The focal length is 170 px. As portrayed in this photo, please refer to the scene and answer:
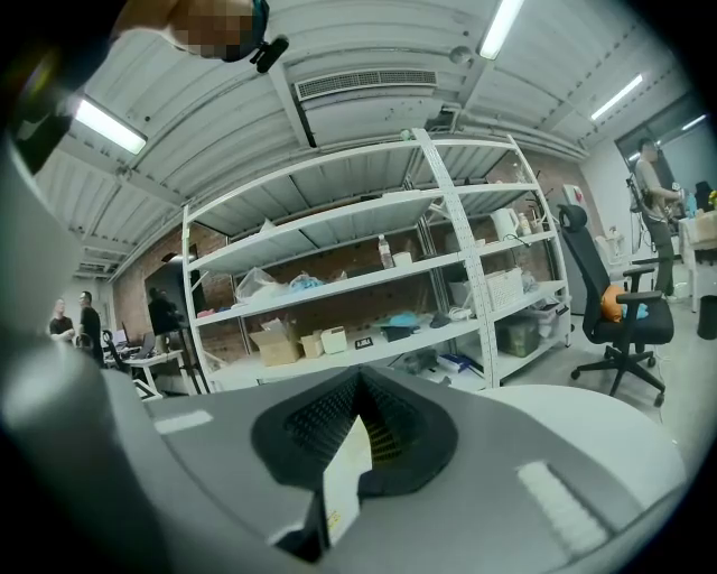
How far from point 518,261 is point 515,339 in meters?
1.031

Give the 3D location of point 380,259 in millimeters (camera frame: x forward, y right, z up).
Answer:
(1540, 179, 232)

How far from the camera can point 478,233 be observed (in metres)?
1.519

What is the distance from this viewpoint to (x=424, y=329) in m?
1.021

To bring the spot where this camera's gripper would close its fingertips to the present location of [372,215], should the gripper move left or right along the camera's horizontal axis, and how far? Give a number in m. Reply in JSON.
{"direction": "right", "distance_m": 0.084}

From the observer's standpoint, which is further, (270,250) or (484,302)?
(270,250)

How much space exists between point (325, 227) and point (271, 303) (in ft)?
1.933

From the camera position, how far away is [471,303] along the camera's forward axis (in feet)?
3.087

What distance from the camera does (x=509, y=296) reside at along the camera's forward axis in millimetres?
879

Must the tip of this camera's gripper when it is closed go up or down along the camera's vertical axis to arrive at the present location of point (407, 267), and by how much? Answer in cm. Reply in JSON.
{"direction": "up", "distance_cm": 14.7}

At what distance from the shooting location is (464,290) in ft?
3.940

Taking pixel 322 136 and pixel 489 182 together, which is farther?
pixel 489 182

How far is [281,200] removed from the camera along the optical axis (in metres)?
1.242

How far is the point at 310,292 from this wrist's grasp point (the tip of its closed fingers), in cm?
83.0

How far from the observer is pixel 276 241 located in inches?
41.31

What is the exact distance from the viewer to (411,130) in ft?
3.050

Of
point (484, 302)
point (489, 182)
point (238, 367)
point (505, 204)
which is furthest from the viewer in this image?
point (489, 182)

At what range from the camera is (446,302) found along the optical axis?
1.410 m

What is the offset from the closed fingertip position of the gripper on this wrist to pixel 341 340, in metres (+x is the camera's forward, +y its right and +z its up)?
(0.873, -0.111, -0.278)

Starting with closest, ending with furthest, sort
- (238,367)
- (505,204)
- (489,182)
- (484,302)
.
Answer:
(484,302), (238,367), (505,204), (489,182)

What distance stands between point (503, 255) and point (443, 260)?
3.990 feet

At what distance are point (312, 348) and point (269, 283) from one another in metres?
0.499

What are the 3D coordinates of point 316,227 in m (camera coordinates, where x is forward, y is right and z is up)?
(1.049, -0.288, 0.375)

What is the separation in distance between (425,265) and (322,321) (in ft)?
3.487

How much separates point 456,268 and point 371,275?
3.255 ft

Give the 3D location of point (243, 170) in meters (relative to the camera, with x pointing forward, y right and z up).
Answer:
(1.445, -1.296, 1.260)

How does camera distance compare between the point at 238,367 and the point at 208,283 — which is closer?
the point at 238,367
